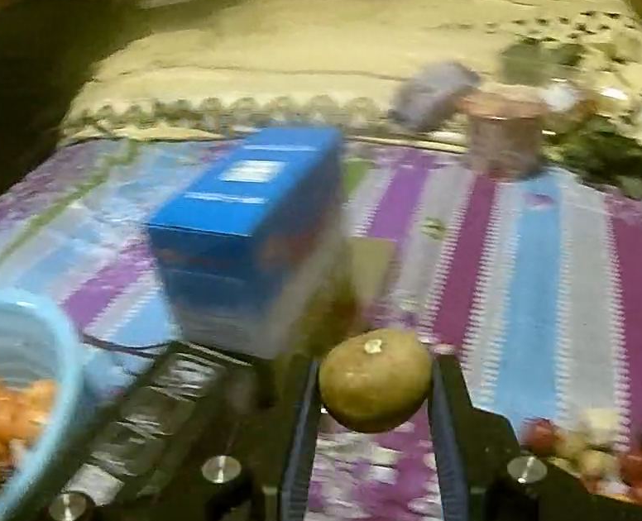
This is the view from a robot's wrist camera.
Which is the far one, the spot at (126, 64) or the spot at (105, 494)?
the spot at (126, 64)
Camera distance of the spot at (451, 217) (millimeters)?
625mm
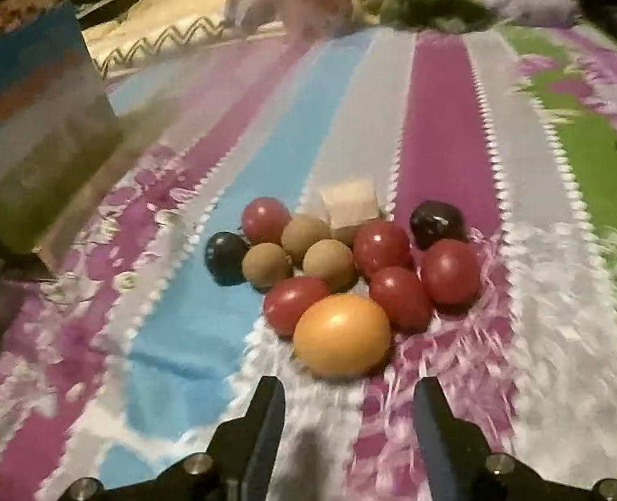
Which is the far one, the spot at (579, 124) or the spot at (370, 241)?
the spot at (579, 124)
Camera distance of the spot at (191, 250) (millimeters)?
234mm
